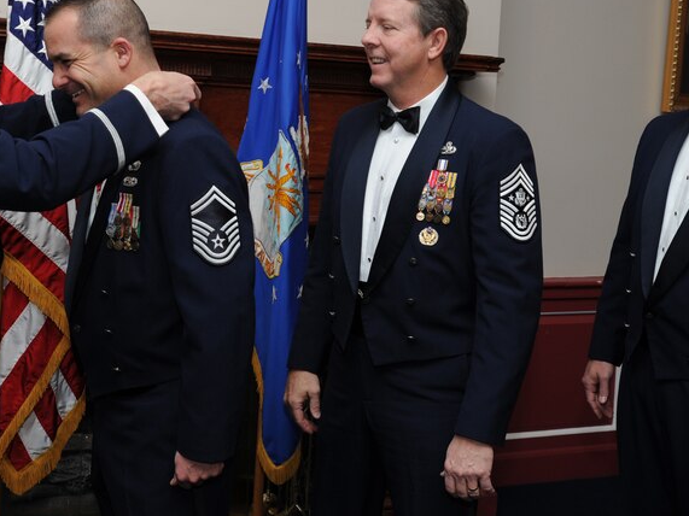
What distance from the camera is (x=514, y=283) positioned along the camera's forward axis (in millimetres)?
2020

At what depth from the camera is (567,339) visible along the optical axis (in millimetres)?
4104

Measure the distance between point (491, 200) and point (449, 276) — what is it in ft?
0.61

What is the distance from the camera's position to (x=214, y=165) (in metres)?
1.82

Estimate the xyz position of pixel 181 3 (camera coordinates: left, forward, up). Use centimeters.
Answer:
(54, 318, 84)

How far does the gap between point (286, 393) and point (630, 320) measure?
2.80 ft

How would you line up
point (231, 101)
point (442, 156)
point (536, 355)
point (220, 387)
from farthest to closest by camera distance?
point (536, 355)
point (231, 101)
point (442, 156)
point (220, 387)

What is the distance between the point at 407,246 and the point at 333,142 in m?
0.41

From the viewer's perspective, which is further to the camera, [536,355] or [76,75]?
[536,355]

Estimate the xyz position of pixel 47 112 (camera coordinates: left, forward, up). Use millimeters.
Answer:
(705, 2285, 345)

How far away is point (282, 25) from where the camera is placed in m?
2.82

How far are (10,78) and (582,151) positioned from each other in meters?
2.47

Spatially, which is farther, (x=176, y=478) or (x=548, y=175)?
(x=548, y=175)

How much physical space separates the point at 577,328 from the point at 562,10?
1326 millimetres

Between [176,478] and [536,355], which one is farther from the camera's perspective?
[536,355]

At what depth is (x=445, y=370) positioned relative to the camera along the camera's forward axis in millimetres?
2085

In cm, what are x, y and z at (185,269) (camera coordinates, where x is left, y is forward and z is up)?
(29, 178, -2)

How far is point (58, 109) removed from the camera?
2.27 meters

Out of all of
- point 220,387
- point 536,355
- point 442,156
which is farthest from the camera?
point 536,355

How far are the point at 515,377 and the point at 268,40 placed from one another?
1314 millimetres

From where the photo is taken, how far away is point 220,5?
10.6 ft

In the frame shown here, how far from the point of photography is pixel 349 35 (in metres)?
3.42

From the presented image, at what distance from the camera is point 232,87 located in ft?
10.6
